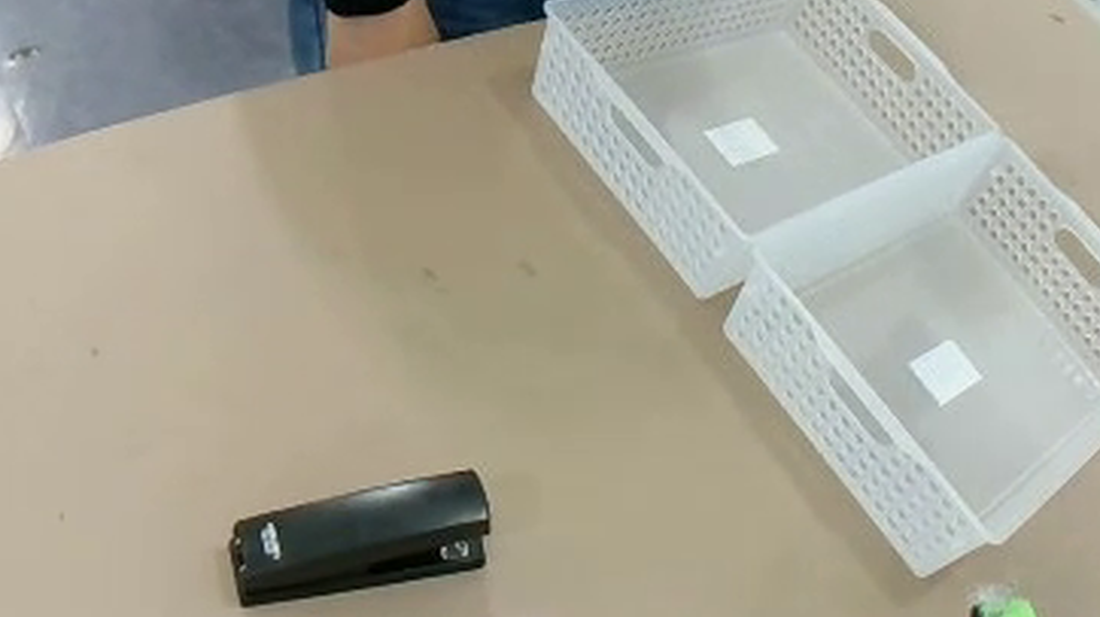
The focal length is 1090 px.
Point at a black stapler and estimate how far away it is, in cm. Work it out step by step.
Location: (420, 527)
Opposite edges: (232, 566), (488, 515)
Span in the image = sqrt((488 - 232)^2 + (566 - 515)^2) = 261 px
True span: about 11.6 cm
Distance = focal length * true span / span in the image = 1090 * 11.6 / 261 = 48.4 cm
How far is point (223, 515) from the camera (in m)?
0.489
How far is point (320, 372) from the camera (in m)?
0.552
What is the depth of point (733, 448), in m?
0.619
